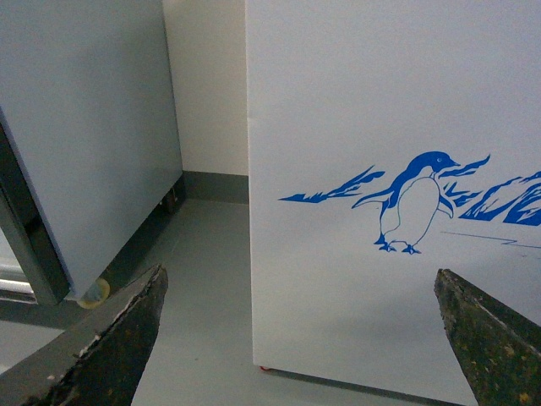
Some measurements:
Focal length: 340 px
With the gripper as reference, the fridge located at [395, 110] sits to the right.
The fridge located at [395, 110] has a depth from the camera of 32 centimetres.
